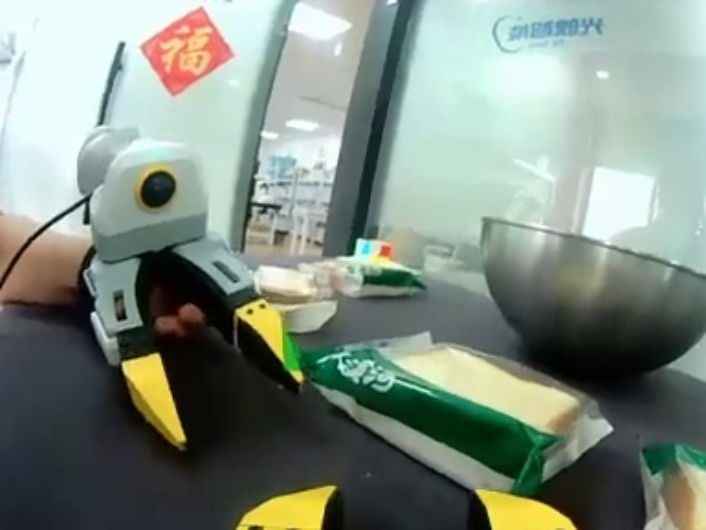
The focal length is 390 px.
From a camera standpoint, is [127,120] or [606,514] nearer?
[606,514]

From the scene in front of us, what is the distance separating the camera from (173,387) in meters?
0.202

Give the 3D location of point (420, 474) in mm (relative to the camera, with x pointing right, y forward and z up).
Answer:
(29, 156, -95)

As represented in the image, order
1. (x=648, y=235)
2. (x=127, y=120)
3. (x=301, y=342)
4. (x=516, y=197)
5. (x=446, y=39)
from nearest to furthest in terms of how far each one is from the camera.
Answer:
(x=301, y=342)
(x=648, y=235)
(x=516, y=197)
(x=446, y=39)
(x=127, y=120)

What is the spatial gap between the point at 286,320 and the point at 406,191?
2.018 ft

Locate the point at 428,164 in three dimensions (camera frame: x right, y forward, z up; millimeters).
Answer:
(159, 818, 223)

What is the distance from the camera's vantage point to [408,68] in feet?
2.904

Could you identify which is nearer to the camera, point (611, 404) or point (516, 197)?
point (611, 404)

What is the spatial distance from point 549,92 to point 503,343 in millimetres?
474

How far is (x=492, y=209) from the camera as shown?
0.679m

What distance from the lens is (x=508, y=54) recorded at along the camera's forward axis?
2.095 ft

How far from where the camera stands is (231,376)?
22.9 cm

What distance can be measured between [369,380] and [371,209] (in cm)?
78.4

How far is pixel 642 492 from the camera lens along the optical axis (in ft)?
0.439

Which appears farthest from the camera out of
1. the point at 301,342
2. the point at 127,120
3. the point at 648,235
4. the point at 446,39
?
the point at 127,120

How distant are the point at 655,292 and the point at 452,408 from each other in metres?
0.190

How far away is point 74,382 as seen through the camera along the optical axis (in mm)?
177

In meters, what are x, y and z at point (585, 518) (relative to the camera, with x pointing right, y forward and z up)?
(0.101, 0.121, -0.111)

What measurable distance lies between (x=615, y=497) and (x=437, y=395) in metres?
0.109

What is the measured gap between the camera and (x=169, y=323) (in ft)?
0.797

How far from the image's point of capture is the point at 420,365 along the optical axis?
0.209 m

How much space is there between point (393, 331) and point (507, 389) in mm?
196

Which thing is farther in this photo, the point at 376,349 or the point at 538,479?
the point at 376,349
